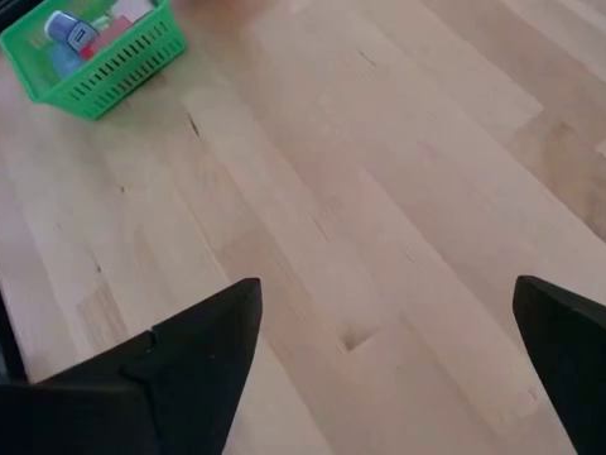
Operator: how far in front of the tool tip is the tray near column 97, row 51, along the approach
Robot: 31.3cm
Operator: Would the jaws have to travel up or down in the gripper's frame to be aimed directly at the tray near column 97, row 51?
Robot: up
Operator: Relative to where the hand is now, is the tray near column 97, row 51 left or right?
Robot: left
